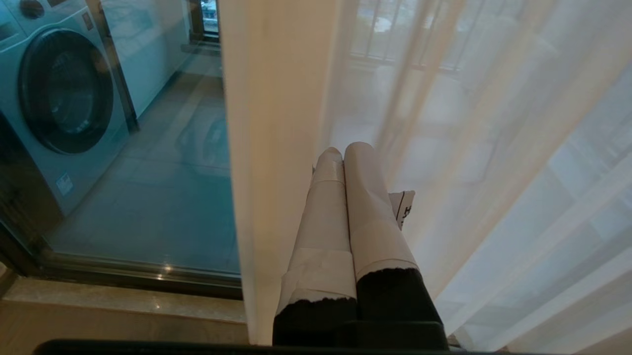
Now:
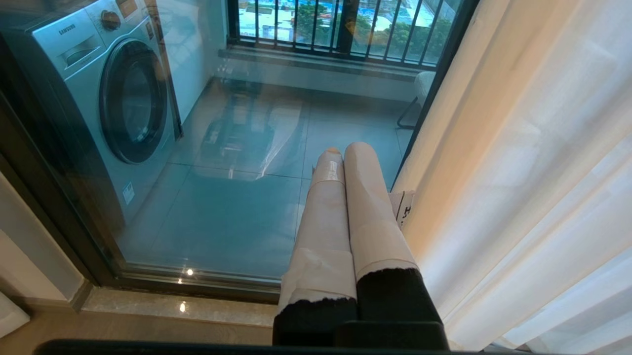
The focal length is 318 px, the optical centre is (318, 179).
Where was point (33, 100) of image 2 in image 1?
out of view
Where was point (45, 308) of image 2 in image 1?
out of view
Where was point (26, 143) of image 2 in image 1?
out of view
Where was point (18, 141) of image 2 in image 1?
out of view
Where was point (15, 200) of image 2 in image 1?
out of view
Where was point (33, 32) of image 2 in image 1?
out of view
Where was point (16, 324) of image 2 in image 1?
out of view
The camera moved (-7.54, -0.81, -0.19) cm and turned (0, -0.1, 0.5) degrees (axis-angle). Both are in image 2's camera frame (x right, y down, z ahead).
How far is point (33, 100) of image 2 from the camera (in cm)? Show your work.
In image 1: out of view, so can't triangulate
Estimated depth ~ 70.1 cm
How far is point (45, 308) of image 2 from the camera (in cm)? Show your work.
In image 1: out of view, so can't triangulate
Estimated depth ~ 104.1 cm
